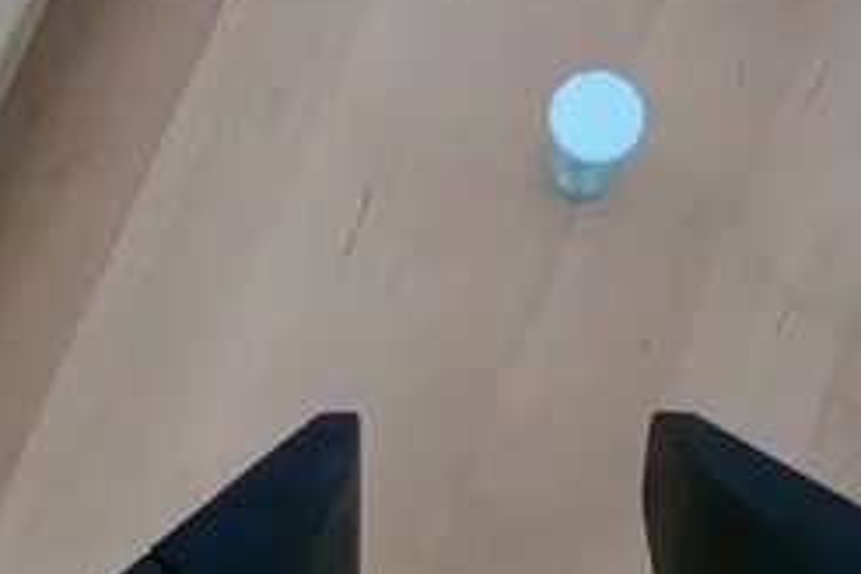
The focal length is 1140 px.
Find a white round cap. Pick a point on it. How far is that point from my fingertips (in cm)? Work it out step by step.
Where the fingertips would meet: at (499, 481), depth ≈ 11.0 cm
White round cap: at (600, 113), depth ≈ 32.2 cm
Forward = object depth - fingertip depth = 32.2 - 11.0 = 21.2 cm
Right of the fingertips ≈ 4.8 cm
Down from the fingertips ≈ -6.7 cm
Total distance = √(forward² + right² + down²) = √(21.2² + 4.8² + (-6.7)²) = 22.7 cm
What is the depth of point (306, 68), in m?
0.393
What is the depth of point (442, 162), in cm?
38.5
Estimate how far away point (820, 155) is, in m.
0.376
